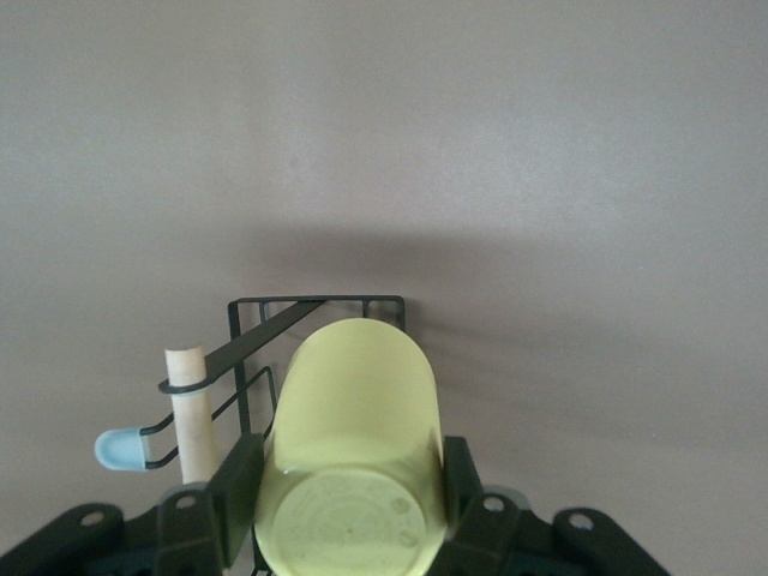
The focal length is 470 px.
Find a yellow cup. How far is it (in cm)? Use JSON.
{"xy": [351, 495], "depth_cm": 12.8}
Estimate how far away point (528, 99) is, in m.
0.299
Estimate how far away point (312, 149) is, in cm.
32.6
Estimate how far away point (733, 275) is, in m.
0.299
